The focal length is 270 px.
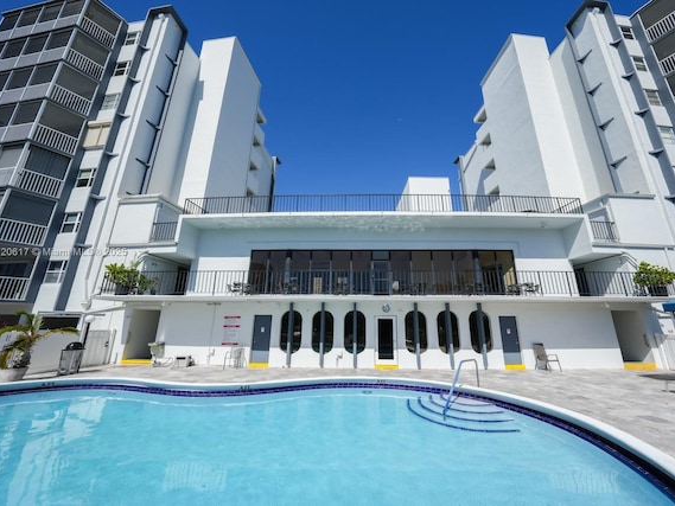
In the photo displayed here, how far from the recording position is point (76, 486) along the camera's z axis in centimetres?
406

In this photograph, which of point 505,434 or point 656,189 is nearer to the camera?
point 505,434

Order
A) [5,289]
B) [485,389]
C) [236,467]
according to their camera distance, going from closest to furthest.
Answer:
[236,467] → [485,389] → [5,289]

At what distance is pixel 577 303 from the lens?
11219 millimetres

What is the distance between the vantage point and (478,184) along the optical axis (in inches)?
831

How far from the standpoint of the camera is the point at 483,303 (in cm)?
1166

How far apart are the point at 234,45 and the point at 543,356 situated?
87.7 feet

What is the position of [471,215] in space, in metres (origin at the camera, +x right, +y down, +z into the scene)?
(5.88, -1.63, 11.33)

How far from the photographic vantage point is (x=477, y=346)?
11.4m

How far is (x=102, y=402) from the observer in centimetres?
824

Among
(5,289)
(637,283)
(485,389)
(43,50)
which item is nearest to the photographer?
(485,389)

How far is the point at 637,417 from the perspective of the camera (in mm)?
4867

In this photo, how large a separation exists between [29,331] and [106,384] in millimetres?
3707

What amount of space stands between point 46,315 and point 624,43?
3418 centimetres

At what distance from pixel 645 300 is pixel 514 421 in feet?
31.9

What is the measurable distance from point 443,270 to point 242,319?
998 cm

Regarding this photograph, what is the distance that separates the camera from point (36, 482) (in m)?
4.19

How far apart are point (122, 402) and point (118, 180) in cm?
1236

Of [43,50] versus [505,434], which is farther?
[43,50]

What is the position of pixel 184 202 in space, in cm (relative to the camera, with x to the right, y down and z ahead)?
(-881, -297, 1650)

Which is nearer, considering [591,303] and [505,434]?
[505,434]

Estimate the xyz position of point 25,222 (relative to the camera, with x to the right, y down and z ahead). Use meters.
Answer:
(-15.74, -1.55, 14.94)

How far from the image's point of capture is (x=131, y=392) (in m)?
8.88
